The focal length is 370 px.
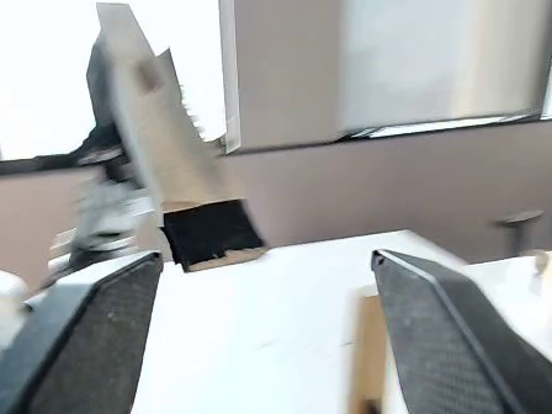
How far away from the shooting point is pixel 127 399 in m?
0.080

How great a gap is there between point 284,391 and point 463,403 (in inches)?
19.49

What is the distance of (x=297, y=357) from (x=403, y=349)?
0.523 m

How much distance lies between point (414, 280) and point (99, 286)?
0.210 feet

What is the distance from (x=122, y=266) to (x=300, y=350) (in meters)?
0.545

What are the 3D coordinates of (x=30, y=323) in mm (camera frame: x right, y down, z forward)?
(-43, 21, 66)

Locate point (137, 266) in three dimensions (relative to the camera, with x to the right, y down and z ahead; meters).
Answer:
(-0.033, 0.014, 0.089)

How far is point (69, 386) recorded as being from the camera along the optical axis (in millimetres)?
62

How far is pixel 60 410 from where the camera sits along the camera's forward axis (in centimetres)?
6.0

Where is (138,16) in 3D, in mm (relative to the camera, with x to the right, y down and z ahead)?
(-78, -108, 225)

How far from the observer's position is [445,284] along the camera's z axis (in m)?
0.070

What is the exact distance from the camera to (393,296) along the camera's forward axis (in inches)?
3.53

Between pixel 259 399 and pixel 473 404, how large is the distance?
0.494 m

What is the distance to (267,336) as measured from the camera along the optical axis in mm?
623

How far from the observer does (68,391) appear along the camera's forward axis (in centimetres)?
6.1

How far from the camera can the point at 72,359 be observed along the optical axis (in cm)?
6.3

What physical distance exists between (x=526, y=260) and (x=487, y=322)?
900mm

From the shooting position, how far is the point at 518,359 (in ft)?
0.183
